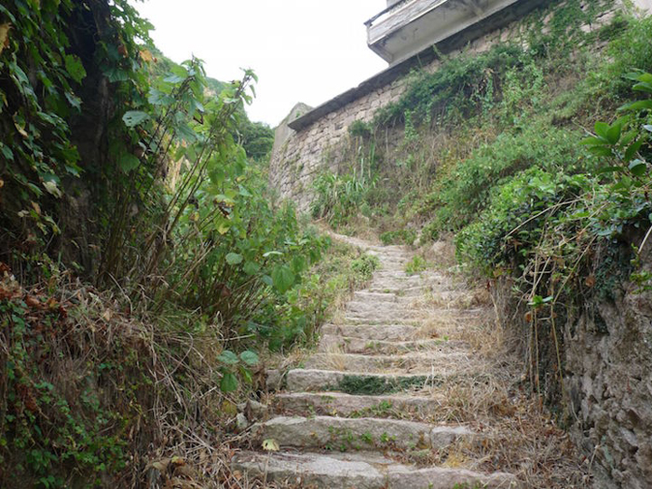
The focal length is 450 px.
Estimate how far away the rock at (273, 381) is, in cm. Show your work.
Opposite edges: (274, 369), (274, 390)
True size: about 13.4 cm
Size in the image = 390 - 369 = 21 px
Distance from the camera = focal length * true size / size in the image = 450 * 13.4 / 21 = 287.1 cm
